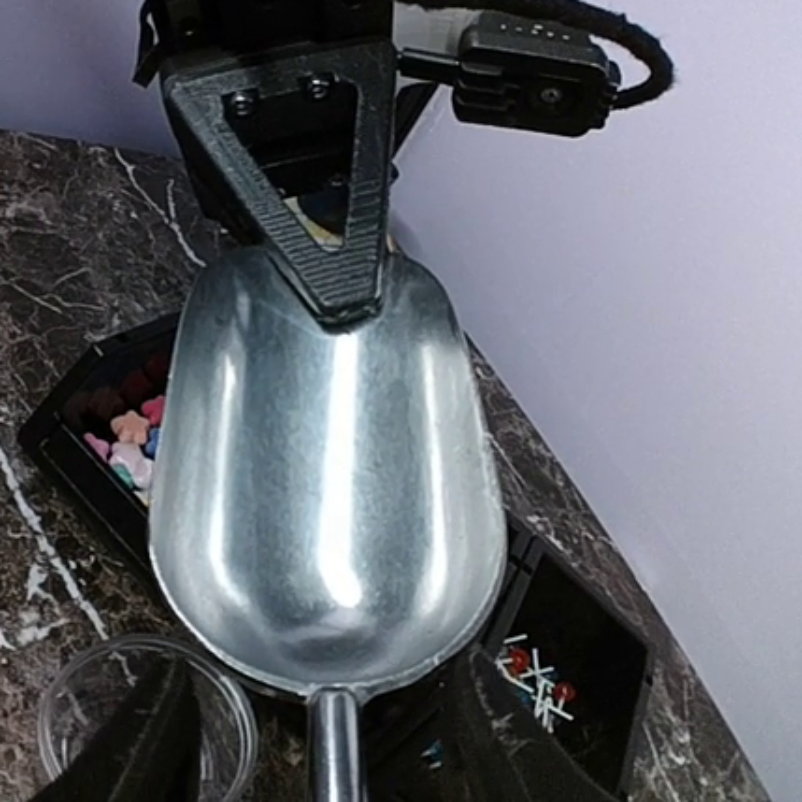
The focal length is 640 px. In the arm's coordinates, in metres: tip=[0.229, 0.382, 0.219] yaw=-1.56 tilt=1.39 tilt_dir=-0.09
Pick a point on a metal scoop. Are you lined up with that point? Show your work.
Metal scoop: at (328, 541)
Where the gripper would land, going straight down: (319, 680)
Gap right in the image: about 0.000 m
Gap up in the image: about 0.025 m
Image right, in the arm's axes = (cos(yaw), sin(yaw)) = (cos(-1.56), sin(-1.56)) = (0.011, -1.000)
Image up, in the arm's axes = (-sin(yaw), cos(yaw)) = (1.000, 0.011)
Move = gap right * image right + gap up * image up = 0.000 * (0.011, -1.000) + 0.025 * (1.000, 0.011) = (0.025, 0.000) m
New position = tip + move = (0.229, 0.382) + (0.025, 0.000) = (0.254, 0.382) m
Length of the move = sqrt(0.025^2 + 0.000^2) = 0.025 m
Lined up (within 0.02 m)? 0.025 >= 0.02, so no
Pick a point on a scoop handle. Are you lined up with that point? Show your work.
Scoop handle: at (337, 769)
Where the gripper would land, going straight down: (319, 680)
Gap right in the image: about -0.006 m, ignoring height (the point only appears right of the landing spot because of the viewpoint)
Gap up in the image: about -0.021 m
Image right, in the arm's axes = (cos(yaw), sin(yaw)) = (cos(-1.56), sin(-1.56)) = (0.011, -1.000)
Image up, in the arm's axes = (-sin(yaw), cos(yaw)) = (1.000, 0.011)
Move = gap right * image right + gap up * image up = -0.006 * (0.011, -1.000) + (-0.021) * (1.000, 0.011) = (-0.021, 0.006) m
New position = tip + move = (0.229, 0.382) + (-0.021, 0.006) = (0.208, 0.388) m
Length of the move = sqrt((-0.021)^2 + 0.006^2) = 0.022 m
Lined up (within 0.02 m)? 0.022 >= 0.02, so no
